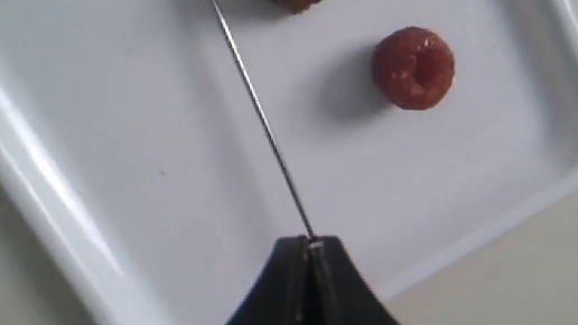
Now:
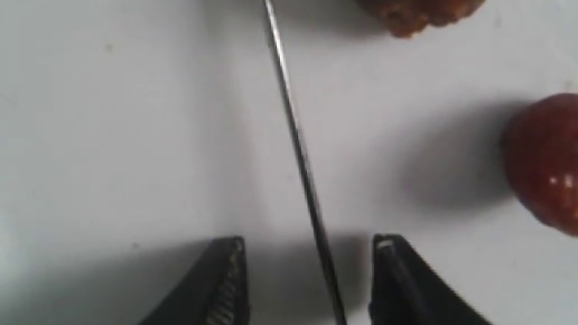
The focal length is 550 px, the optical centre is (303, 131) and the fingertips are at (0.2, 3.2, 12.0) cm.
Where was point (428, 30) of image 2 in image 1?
[311, 7]
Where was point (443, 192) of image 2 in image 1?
[343, 108]
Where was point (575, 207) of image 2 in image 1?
[410, 89]
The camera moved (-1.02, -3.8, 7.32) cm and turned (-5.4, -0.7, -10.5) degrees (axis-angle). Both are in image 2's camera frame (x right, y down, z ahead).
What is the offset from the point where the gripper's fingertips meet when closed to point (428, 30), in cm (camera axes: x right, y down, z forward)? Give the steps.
Match in image 1: (311, 7)
Lens distortion: small
Corrected for the turn = (311, 7) rotated by (5.4, 0.7, 10.5) degrees = (346, -44)
Disparity in x = 346 - 428 = -82 px
Pixels from centre = 346 - 303 = 43 px
Depth = (focal length * move right - pixels from centre * move ahead) / disparity = (550 * (-1.02) - 43 * 7.32) / (-82) = (-561 - 314.76) / (-82) = -875.76 / (-82) = 10.7 cm
Right of the camera = (x - centre x) * depth / focal length = (428 - 303) * 10.7 / 550 = 2.4 cm
Down from the camera = (y - centre y) * depth / focal length = (30 - 131) * 10.7 / 550 = -2.0 cm
Offset = (right, down, depth) - fingertips = (2.4, -2.0, 10.7) - (0.2, 3.2, 12.0) = (2.2, -5.2, -1.3) cm
Would closing now pinch that exact spot? no
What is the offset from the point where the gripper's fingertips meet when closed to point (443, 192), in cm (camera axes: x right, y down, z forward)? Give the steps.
Match in image 1: (343, 108)
Lens distortion: small
Corrected for the turn = (343, 108) rotated by (5.4, 0.7, 10.5) degrees = (358, 64)
Disparity in y = 64 - 192 = -128 px
Pixels from centre = 64 - 131 = -67 px
Depth = (focal length * move down - pixels from centre * move ahead) / disparity = (550 * (-3.8) - (-67) * 7.32) / (-128) = (-2090 - (-490.44)) / (-128) = -1599.56 / (-128) = 12.5 cm
Right of the camera = (x - centre x) * depth / focal length = (443 - 303) * 12.5 / 550 = 3.2 cm
Down from the camera = (y - centre y) * depth / focal length = (192 - 131) * 12.5 / 550 = 1.4 cm
Offset = (right, down, depth) - fingertips = (3.2, 1.4, 12.5) - (0.2, 3.2, 12.0) = (3.0, -1.8, 0.5) cm
Would closing now pinch that exact spot? maybe
